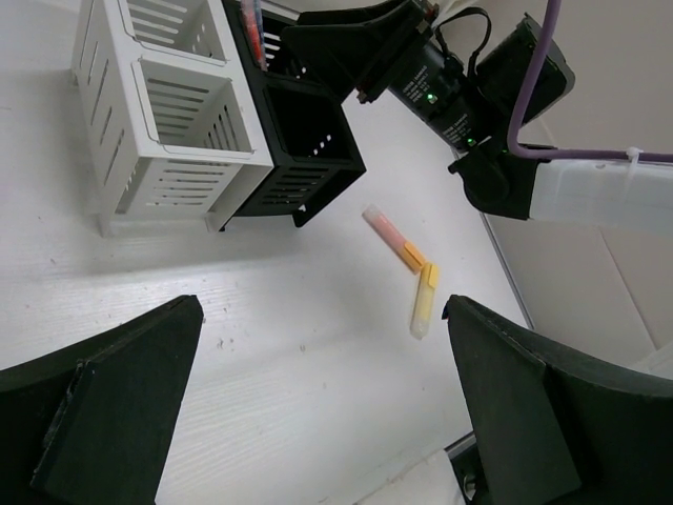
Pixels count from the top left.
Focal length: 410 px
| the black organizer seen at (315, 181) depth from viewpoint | 42 cm. |
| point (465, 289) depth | 66 cm. |
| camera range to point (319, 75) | 37 cm. |
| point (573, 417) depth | 7 cm. |
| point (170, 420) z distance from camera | 12 cm. |
